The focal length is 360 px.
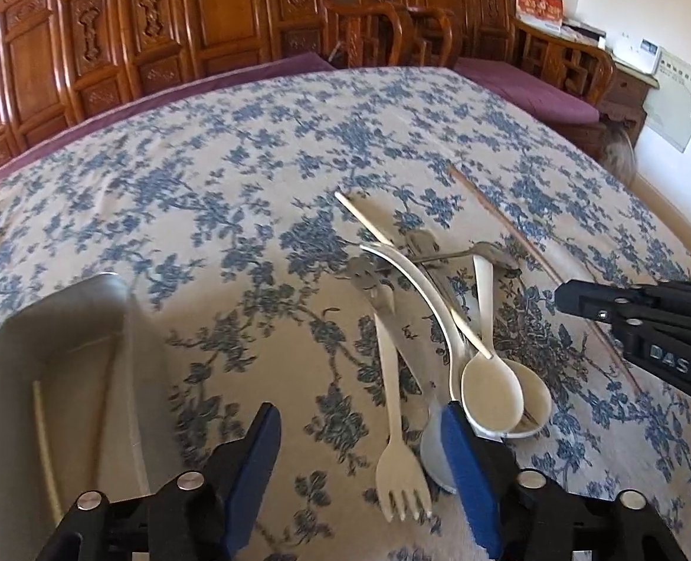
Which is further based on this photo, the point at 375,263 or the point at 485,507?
the point at 375,263

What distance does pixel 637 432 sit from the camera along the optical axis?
163mm

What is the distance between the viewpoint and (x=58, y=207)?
1.099 feet

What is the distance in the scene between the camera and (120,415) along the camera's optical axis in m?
0.176

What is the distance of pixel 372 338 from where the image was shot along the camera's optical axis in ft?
0.710

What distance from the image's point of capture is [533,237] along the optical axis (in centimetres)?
28.3

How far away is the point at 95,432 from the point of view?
0.546 feet

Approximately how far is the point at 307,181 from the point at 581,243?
26.0 centimetres

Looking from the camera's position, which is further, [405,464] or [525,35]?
[525,35]

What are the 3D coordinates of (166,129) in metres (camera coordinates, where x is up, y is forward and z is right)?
(0.223, 0.445, -0.256)

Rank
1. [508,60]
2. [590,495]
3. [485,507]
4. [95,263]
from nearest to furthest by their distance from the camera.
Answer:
[485,507], [590,495], [95,263], [508,60]

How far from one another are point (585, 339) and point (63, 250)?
1.505 feet

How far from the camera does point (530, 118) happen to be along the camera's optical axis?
49.1cm

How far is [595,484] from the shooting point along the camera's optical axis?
145 millimetres

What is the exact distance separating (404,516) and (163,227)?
0.288 metres

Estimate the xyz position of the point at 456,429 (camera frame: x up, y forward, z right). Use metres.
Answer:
(-0.045, 0.099, 0.033)

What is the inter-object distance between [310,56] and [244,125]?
2.679 feet

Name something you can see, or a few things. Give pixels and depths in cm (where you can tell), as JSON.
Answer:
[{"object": "grey metal tray", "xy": [9, 343]}, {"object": "pale chopstick", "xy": [43, 449]}, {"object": "cream fork", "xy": [392, 390], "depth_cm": 18.8}]
